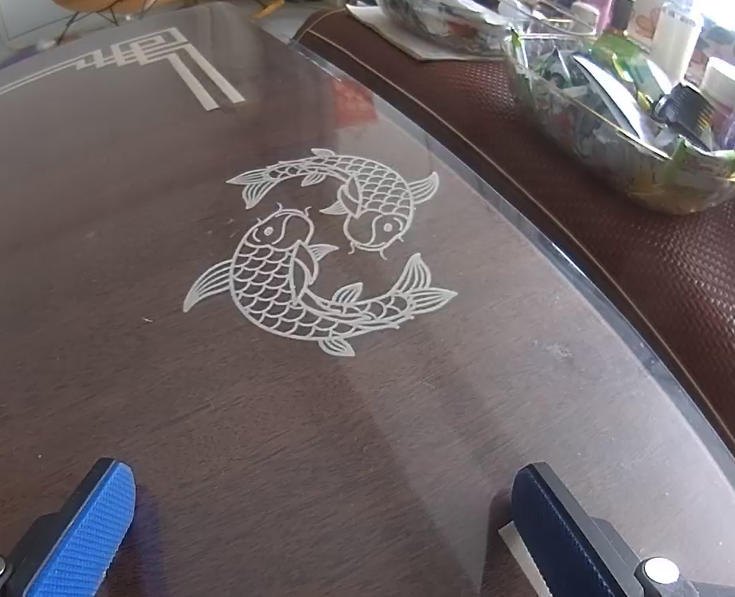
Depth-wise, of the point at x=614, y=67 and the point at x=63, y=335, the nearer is the point at x=63, y=335.
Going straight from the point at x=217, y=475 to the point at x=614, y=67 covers 43.8 centimetres.
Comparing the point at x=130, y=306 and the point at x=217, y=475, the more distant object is the point at x=130, y=306.
